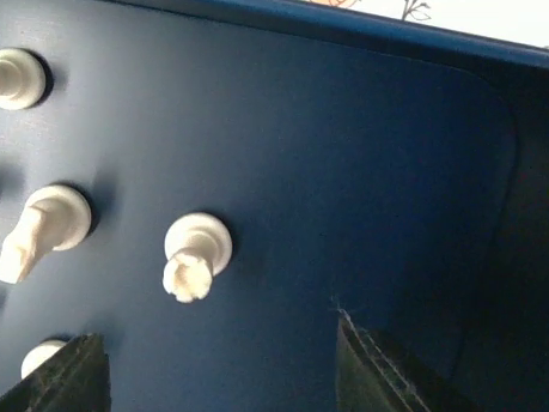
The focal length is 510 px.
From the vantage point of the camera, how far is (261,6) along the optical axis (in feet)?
0.250

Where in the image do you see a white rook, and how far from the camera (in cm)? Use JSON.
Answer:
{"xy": [196, 253], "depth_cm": 12.1}

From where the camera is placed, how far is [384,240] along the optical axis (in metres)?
0.143

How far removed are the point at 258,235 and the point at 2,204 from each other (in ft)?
0.235

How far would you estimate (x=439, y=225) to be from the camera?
0.467 ft

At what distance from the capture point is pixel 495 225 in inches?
5.60

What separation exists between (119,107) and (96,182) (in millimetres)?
22

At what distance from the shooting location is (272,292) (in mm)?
145

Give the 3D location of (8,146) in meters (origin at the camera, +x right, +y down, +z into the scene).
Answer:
(-0.072, -0.016, 0.132)

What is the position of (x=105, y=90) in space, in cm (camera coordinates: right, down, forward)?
(-4.4, -3.0, 13.0)

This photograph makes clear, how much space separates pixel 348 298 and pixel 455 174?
0.044m

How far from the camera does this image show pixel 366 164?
13.8cm

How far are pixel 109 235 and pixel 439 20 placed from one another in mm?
103

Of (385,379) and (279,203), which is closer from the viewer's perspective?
(385,379)

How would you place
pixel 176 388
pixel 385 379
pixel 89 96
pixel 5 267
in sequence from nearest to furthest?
1. pixel 385 379
2. pixel 5 267
3. pixel 89 96
4. pixel 176 388

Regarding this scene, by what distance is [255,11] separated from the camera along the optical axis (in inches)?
3.03

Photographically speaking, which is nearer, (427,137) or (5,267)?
(5,267)

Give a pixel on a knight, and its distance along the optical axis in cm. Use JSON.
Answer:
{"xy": [40, 229], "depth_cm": 11.5}

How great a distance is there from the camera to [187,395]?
151 mm
